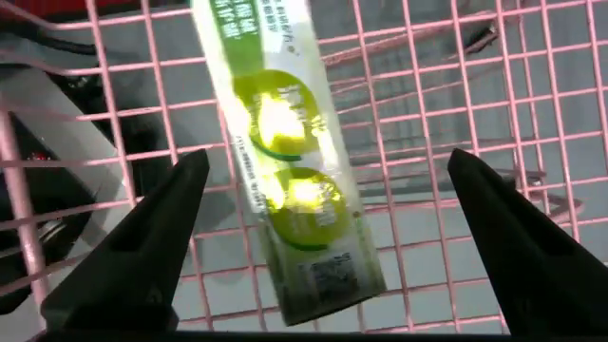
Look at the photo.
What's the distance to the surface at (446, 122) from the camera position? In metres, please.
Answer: It's roughly 0.770 m from the lens.
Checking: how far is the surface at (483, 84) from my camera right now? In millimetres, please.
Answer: Its depth is about 747 mm.
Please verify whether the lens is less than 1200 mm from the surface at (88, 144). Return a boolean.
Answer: True
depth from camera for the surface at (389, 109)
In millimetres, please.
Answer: The depth is 765 mm.
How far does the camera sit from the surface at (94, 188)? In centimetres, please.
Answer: Approximately 57.0 cm.
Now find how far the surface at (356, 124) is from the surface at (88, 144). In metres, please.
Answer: ~0.560 m
